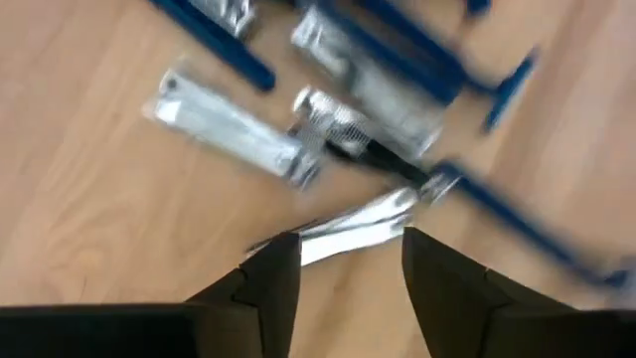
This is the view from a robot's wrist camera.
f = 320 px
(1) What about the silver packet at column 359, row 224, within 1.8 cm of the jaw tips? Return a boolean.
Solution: False
